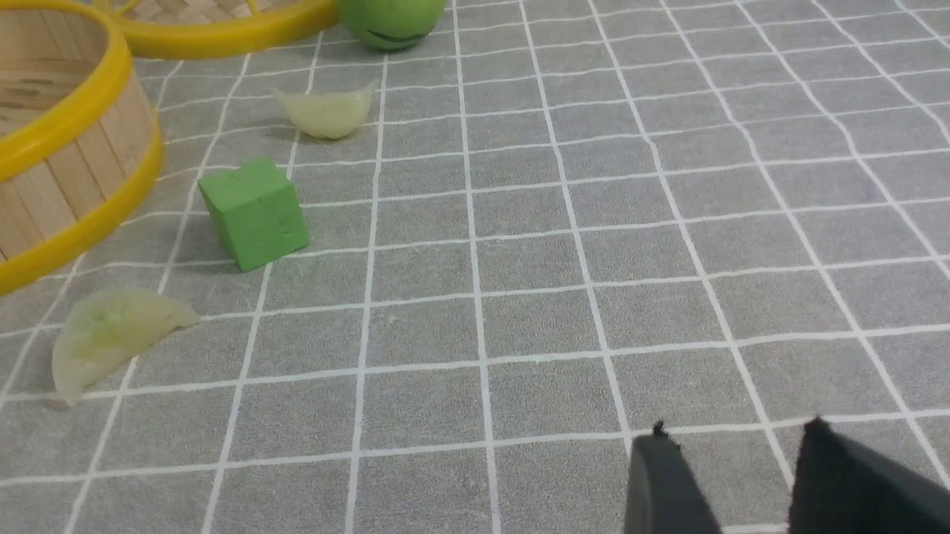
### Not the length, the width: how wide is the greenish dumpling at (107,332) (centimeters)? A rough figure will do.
3cm

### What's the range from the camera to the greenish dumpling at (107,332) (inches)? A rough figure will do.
12in

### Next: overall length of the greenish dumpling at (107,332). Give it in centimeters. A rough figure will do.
5cm

